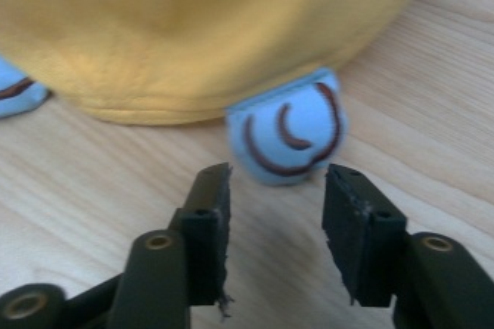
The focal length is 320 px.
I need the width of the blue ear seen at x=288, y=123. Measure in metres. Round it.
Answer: approximately 0.04 m
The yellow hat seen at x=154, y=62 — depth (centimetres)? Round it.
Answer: approximately 11 cm
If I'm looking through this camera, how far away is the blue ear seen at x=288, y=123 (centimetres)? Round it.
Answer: approximately 11 cm
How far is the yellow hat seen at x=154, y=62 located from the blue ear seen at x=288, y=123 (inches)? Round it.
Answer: approximately 2 in
